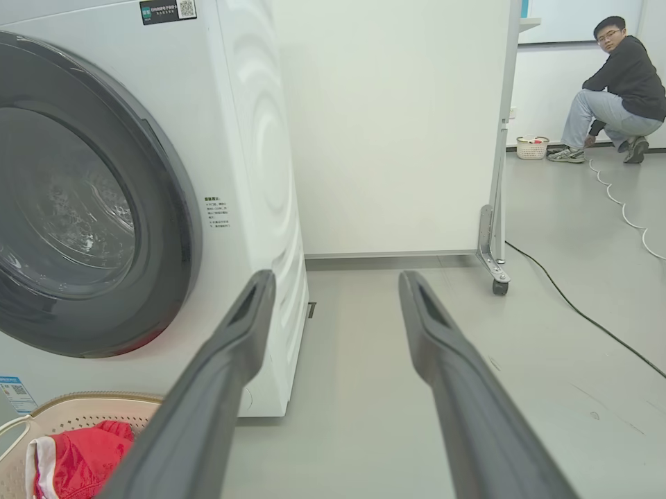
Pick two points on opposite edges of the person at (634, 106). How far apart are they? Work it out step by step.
True size ≈ 47.4 cm
Edge pixels: (581, 87), (665, 118)
Apparent size = √((665 - 581)² + (118 - 87)²) = 90 px
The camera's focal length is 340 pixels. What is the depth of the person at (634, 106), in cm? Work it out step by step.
Depth = focal length × true size / apparent size = 340 × 47.4 / 90 = 179.1 cm
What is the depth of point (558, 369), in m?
0.689
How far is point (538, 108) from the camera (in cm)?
247.8
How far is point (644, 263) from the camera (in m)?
1.008
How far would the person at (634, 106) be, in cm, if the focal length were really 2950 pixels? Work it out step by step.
Depth = focal length × true size / apparent size = 2950 × 47.4 / 90 = 1553.7 cm
